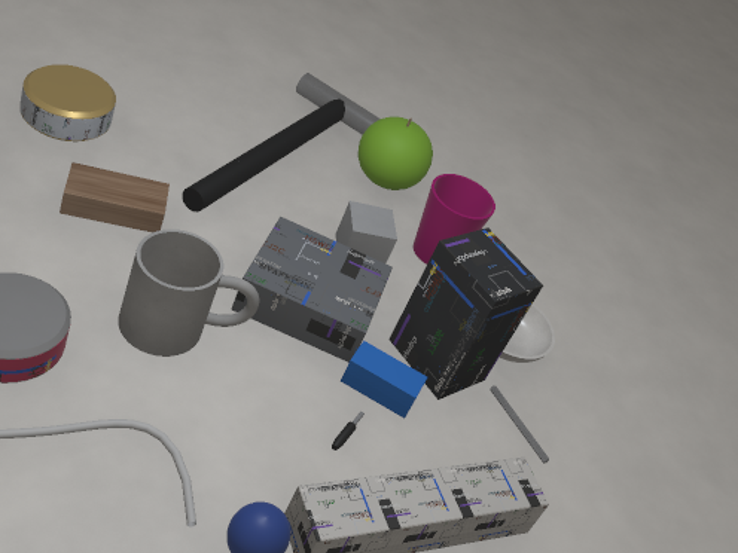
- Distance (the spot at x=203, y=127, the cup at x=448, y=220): 0.29 metres.
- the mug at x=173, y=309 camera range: 0.75 metres.
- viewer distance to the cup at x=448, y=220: 0.94 metres.
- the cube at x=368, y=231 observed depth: 0.92 metres.
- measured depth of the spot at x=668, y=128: 1.41 metres.
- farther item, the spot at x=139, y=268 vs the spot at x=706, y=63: The spot at x=706, y=63.
